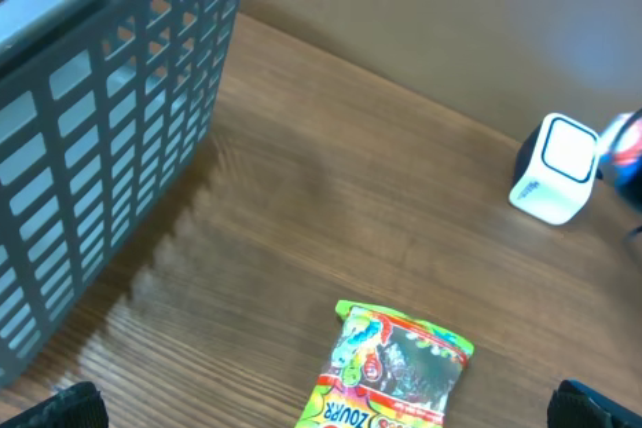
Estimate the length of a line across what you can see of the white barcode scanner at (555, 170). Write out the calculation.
Physical size ≈ 14.0 cm
Edges: (533, 215), (579, 123)
Size in pixels = √((579 - 533)² + (215 - 123)²) = 103 px
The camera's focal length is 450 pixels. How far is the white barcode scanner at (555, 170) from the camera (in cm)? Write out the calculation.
Distance from the camera = focal length · physical size / size in pixels = 450 · 14.0 / 103 = 61.2 cm
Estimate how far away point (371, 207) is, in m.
0.533
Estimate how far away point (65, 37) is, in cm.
17.6
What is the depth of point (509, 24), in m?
0.584
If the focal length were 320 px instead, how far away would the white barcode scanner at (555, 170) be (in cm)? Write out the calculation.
Distance from the camera = focal length · physical size / size in pixels = 320 · 14.0 / 103 = 43.5 cm
